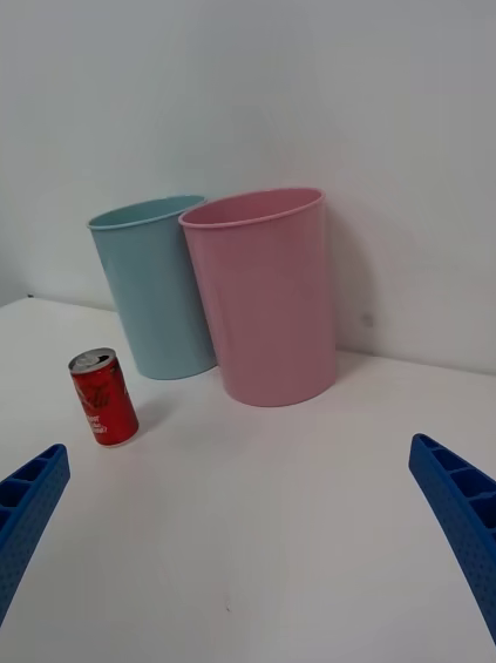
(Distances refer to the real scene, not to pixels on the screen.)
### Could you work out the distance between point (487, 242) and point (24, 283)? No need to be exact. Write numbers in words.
One hundred three centimetres.

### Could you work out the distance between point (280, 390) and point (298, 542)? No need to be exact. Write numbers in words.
Nineteen centimetres.

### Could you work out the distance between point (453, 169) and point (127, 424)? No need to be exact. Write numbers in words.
Forty-four centimetres.

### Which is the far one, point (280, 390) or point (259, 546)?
Point (280, 390).

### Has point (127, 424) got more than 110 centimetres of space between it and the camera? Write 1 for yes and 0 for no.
0

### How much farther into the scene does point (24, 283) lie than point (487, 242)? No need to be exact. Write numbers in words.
Sixty-five centimetres.

